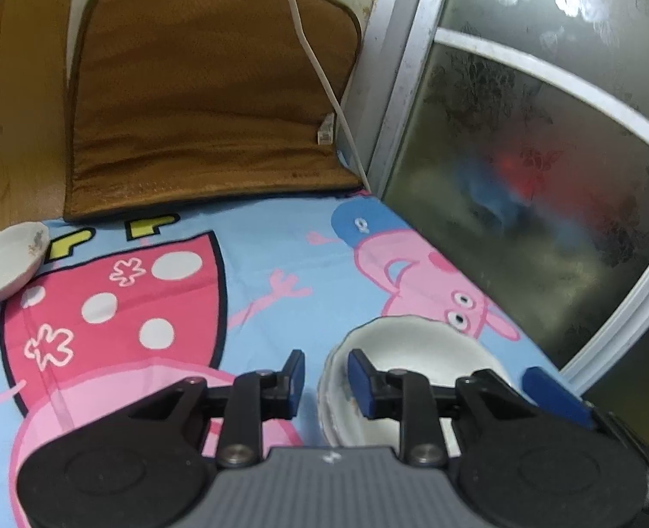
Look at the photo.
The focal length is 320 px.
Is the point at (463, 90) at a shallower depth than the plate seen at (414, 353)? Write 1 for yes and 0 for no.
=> 0
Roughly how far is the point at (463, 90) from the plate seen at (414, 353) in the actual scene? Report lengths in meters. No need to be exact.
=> Approximately 0.38 m
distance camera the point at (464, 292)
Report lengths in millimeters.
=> Approximately 277 mm
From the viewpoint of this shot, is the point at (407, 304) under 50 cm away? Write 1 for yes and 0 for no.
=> 1
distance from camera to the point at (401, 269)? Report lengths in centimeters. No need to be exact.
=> Approximately 28 cm
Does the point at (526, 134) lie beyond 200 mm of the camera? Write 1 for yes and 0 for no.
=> 1
